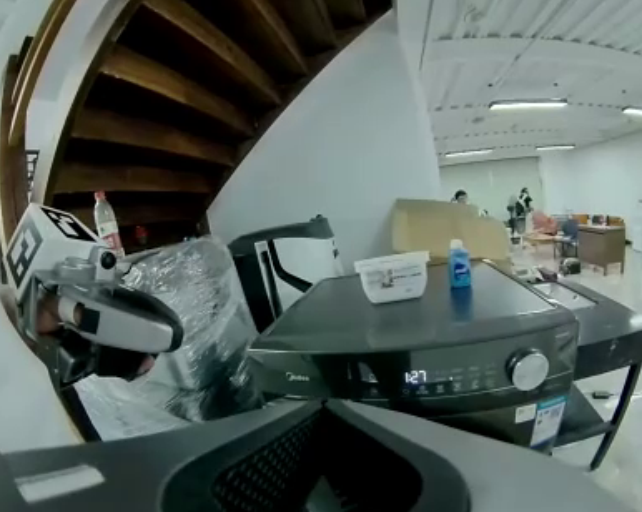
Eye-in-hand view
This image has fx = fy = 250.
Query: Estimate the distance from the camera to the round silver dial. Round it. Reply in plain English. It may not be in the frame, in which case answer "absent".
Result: In this image, the depth of the round silver dial is roughly 29 cm.
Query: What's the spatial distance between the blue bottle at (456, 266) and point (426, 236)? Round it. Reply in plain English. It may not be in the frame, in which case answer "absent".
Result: The direct distance between the blue bottle at (456, 266) and point (426, 236) works out to 60 cm.
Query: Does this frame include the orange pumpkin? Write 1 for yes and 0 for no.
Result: 0
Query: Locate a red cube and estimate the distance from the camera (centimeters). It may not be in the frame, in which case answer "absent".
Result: absent
